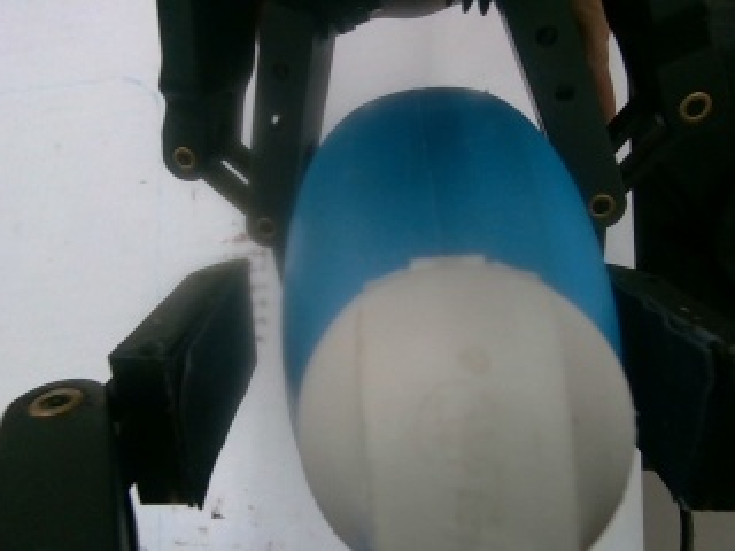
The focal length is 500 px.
Q1. Tell me how far it is between the white cap located at (467, 414) and pixel (148, 492). Measure in centimeters.
A1. Best guess: 7.2 cm.

Q2. What distance is pixel (501, 51) from the camera at, in centimeters?
A2. Close to 30.6 cm.

Q3. how far between pixel (641, 340) and pixel (501, 51)
Measure in centimeters.
A3. It's about 26.6 cm.

